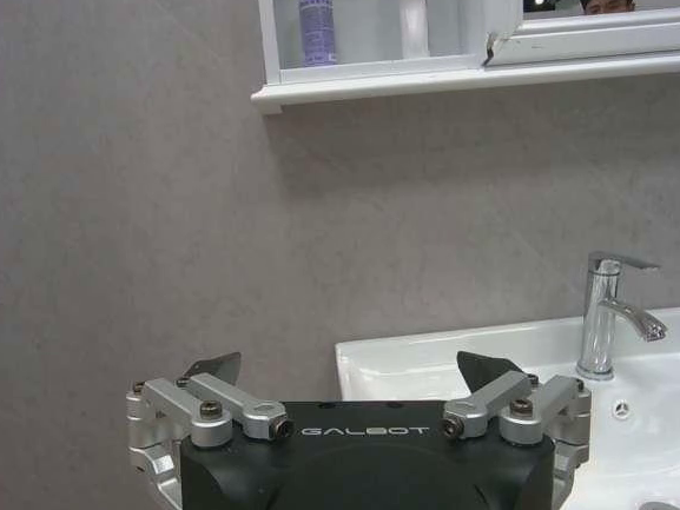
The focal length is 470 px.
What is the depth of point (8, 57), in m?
0.656
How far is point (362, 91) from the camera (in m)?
0.574
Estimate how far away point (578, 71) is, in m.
0.580
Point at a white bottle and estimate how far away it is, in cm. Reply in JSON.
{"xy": [420, 48], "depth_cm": 60.8}
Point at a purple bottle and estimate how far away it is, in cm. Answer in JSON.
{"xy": [317, 21], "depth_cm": 59.5}
